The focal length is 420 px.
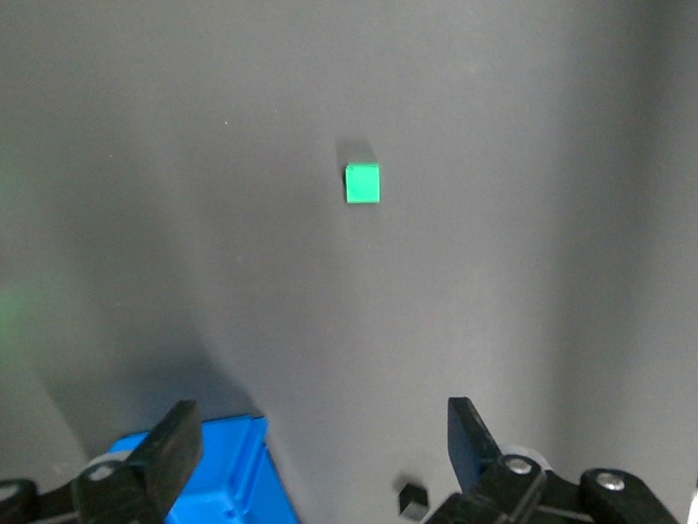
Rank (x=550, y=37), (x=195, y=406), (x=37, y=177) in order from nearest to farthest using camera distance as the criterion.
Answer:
(x=195, y=406) < (x=550, y=37) < (x=37, y=177)

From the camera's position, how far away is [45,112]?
46.8cm

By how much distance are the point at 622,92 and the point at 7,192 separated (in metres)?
0.70

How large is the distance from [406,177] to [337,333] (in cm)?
21.8

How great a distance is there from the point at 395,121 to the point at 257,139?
0.15 metres

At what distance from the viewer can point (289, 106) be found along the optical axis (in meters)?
0.45

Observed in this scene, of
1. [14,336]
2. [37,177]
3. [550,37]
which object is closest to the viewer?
[550,37]

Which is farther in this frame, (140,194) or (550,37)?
(140,194)

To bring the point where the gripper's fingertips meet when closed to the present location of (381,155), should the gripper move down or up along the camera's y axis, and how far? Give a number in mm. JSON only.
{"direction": "up", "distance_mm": 185}

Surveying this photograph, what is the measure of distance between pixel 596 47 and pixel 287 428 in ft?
1.97

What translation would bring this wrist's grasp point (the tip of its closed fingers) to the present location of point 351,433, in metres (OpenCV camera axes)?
(0.009, 0.181, 0.450)

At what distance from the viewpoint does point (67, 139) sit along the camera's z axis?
1.568 ft

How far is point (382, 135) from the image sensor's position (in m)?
0.46

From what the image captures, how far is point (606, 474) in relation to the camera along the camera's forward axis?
3.87 inches

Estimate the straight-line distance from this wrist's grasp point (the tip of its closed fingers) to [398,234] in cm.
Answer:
35.5

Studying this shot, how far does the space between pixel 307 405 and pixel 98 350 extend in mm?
300

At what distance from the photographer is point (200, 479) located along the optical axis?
0.52 meters

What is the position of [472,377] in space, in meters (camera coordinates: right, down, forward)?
(0.162, 0.148, 0.566)

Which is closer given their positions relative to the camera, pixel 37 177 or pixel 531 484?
pixel 531 484

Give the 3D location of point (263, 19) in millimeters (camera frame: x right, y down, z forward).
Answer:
(-90, -249, 422)

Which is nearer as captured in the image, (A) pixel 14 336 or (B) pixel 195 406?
(B) pixel 195 406

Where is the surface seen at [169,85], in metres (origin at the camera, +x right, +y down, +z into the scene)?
(-0.196, -0.194, 0.451)

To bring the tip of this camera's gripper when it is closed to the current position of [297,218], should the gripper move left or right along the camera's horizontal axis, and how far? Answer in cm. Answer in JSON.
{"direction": "left", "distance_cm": 5.5}

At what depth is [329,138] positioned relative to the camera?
0.46 meters

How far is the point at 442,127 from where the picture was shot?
1.480 ft

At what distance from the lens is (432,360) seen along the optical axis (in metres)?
0.56

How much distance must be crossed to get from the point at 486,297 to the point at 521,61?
26.4 cm
